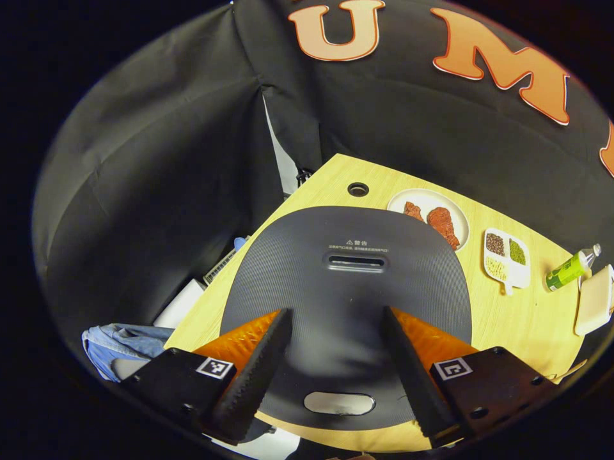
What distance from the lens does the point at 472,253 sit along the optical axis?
346 mm

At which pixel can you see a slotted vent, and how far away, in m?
(357, 261), 0.174 m

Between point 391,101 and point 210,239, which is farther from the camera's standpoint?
point 210,239

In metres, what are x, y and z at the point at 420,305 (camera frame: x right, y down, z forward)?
(0.091, 0.072, 0.138)

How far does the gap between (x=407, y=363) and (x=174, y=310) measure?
99.3cm

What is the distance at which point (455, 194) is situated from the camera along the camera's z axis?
47.0 centimetres

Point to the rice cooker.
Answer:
[344,300]

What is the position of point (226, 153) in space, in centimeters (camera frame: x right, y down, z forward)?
(-31.7, -33.1, 69.4)

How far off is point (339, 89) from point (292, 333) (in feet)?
2.19

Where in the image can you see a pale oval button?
(339,403)

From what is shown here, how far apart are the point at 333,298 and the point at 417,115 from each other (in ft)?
1.75

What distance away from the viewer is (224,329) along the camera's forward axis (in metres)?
0.14

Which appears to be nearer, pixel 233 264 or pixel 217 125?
pixel 233 264

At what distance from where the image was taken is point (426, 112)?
1.193 feet

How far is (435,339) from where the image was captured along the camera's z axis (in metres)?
0.09

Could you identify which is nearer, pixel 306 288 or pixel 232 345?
pixel 232 345

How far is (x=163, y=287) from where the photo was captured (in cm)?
68.9

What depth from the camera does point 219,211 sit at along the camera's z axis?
83.3 centimetres

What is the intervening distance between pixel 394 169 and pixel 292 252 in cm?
55.6

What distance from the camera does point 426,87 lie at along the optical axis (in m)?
0.30
